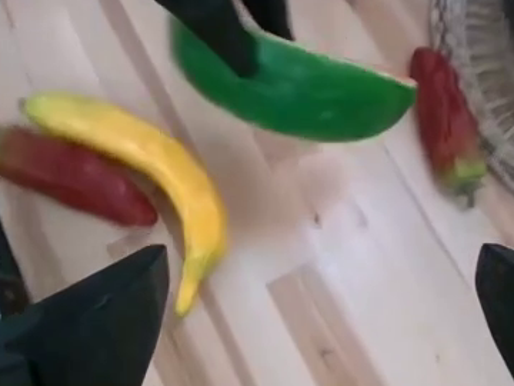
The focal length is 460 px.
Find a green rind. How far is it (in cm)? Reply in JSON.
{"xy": [314, 97], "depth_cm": 23.4}
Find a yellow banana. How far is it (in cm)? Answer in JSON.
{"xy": [80, 119], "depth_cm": 31.3}
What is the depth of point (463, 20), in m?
0.414
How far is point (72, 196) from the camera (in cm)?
31.2
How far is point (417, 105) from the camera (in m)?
0.375
